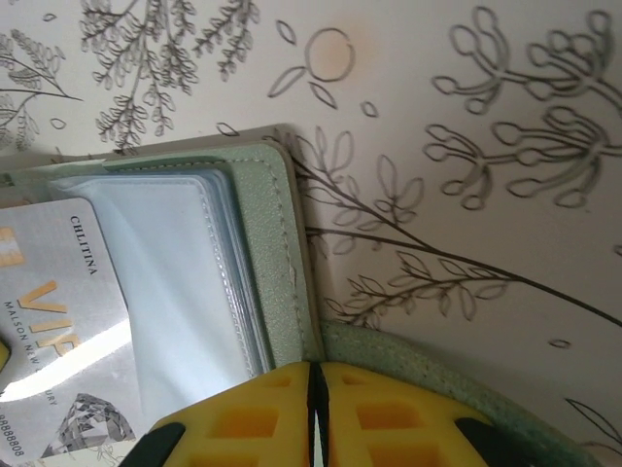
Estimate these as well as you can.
foreground pick, the point at <20, 440> vs the point at <97, 48>: the point at <97, 48>
more remote of the point at <123, 365> and the point at <523, 188>: the point at <123, 365>
camera range to the point at <43, 236>: 4.2 inches
3D distance between the point at <97, 48> and the point at <43, 236>: 2.1 inches
est. distance the point at <123, 365> to the point at <238, 40>: 4.1 inches
the point at <238, 40> camera depth: 2.9 inches
the point at <384, 53> camera range: 2.5 inches
estimated 3D distance, the point at <523, 188> to the point at <20, 440>: 6.8 inches
